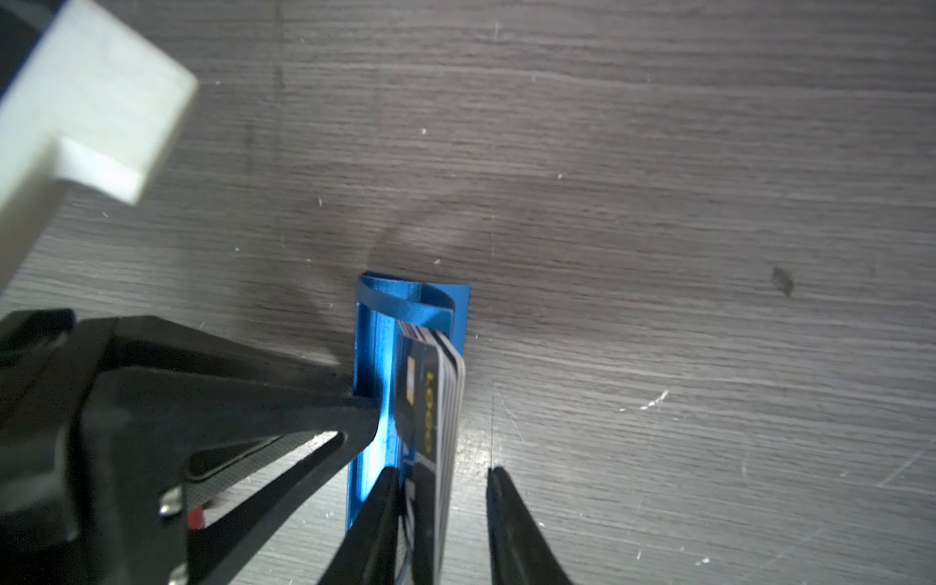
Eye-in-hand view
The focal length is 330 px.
I want to know how far the small blue plastic stand at (x=372, y=354) is from the camera. In metres, please. Tell me briefly.
Its depth is about 0.127 m.
Give the horizontal offset in the image from the fingertips to the small blue plastic stand at (x=372, y=354). In metres, please. Tell me briefly.
Close to 0.034 m left.
Up or down, and how much, to bring the fingers in line with the small blue plastic stand at (x=372, y=354) in the wrist camera picture? In metres, please. Tell me briefly.
Nudge it 0.011 m up.
